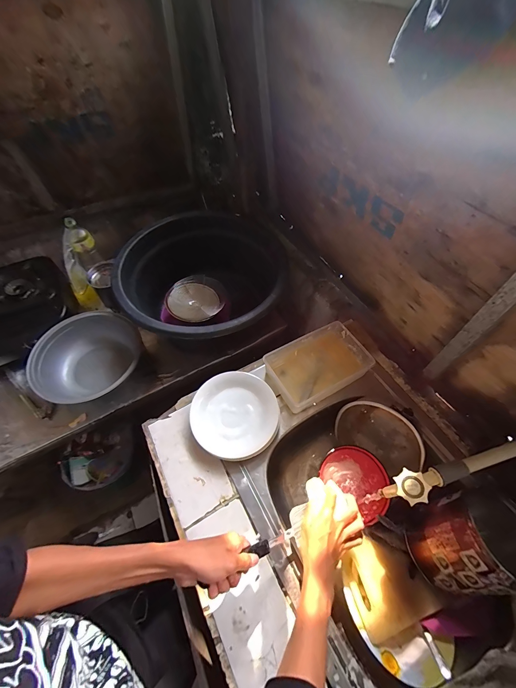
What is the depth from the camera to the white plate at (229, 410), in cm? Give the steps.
Edges: (189, 416), (280, 416)
Physical size parallel to the image plane: about 20.7 cm
Size in pixels = 280 - 189 = 91 px
Focal length: about 270 px
Depth = focal length * physical size / size in pixels = 270 * 20.7 / 91 = 61.4 cm
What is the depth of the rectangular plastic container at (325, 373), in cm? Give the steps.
Edges: (275, 389), (359, 342)
Physical size parallel to the image plane: about 23.9 cm
Size in pixels = sqrt((359 - 275)^2 + (389 - 342)^2) = 96 px
Depth = focal length * physical size / size in pixels = 270 * 23.9 / 96 = 67.2 cm
